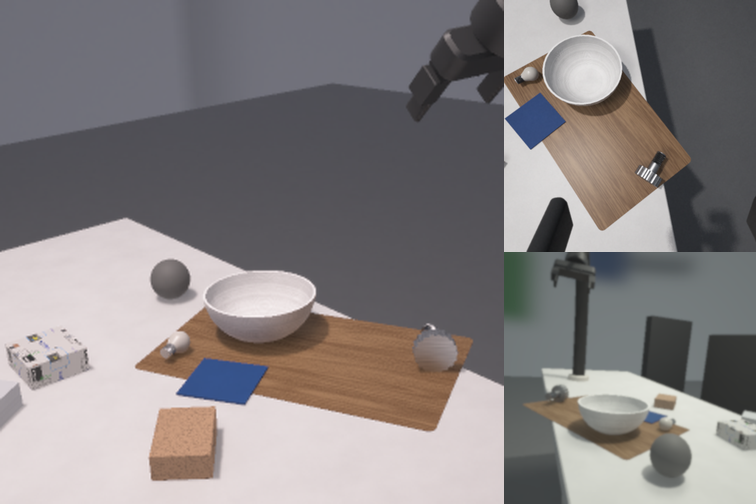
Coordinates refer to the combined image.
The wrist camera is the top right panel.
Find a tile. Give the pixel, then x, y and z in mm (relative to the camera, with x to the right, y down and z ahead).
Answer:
[535,121], at (-179, -9, 422)

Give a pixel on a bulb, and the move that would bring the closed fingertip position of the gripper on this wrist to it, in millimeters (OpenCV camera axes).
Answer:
(528, 75), offset (-208, -135, 329)

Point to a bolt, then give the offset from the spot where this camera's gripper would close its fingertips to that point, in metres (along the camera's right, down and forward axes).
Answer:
(651, 170), offset (0.025, 0.039, 0.270)

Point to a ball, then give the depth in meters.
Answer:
(564,8), 0.443 meters

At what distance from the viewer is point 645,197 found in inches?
15.19

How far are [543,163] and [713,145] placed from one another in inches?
35.25

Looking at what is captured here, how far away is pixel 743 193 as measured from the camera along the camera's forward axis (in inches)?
39.71

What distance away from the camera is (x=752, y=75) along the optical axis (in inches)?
46.39

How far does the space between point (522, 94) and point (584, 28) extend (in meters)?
0.19

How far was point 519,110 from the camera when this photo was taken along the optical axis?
16.85 inches

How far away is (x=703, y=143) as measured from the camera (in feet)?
3.53

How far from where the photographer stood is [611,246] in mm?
366

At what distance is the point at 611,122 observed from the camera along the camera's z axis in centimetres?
42.4

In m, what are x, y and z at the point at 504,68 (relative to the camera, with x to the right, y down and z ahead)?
(-0.254, -0.117, 0.455)

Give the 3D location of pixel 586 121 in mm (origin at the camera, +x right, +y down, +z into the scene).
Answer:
(-83, -9, 424)

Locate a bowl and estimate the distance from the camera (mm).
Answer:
[582, 69], 449 mm

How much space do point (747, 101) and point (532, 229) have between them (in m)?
1.16

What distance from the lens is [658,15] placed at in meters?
1.28
